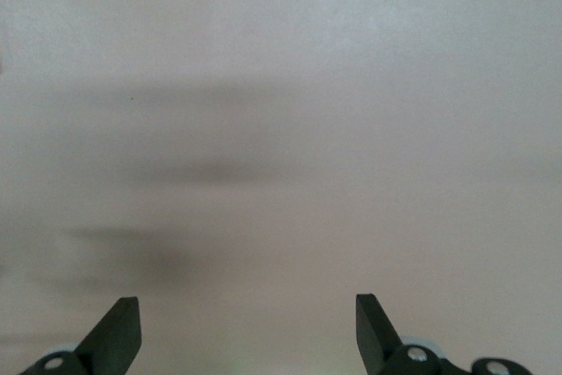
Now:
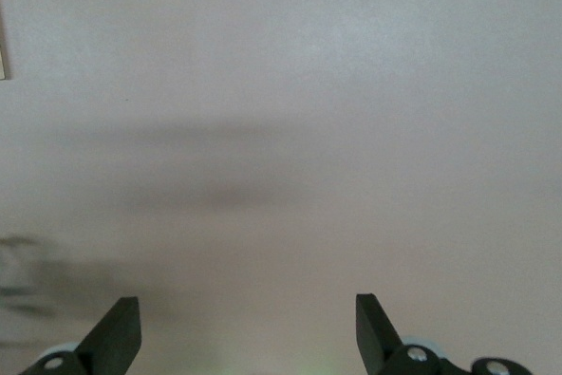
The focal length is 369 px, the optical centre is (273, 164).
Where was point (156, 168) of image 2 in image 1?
[164, 173]
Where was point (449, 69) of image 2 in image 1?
[495, 68]
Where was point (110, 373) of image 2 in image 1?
on the gripper
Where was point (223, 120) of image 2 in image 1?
[240, 121]
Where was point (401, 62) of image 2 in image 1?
[441, 59]
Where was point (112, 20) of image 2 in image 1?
[113, 7]
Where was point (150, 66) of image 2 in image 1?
[157, 61]
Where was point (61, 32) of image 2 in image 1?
[54, 20]
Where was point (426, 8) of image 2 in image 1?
out of view
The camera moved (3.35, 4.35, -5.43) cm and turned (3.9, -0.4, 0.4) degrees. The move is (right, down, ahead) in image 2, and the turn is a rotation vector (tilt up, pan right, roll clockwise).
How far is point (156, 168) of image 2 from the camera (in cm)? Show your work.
In image 1: (164, 173)
Lens distortion: small
Corrected for the turn = (164, 173) rotated by (-3.9, 0.4, -0.4) degrees = (167, 199)
Disparity in y = 199 − 168 = 31 px
Pixels from centre = 199 − 164 = 35 px
Depth = (focal length × move down − pixels from centre × move ahead) ÷ disparity = (369 × 4.35 − 35 × (-5.43)) ÷ 31 = (1605.15 − (-190.05)) ÷ 31 = 1795.2 ÷ 31 = 57.9 cm
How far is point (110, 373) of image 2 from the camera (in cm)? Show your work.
In image 1: it moves with the camera, so can't triangulate
Depth by eye ≈ 12.2 cm
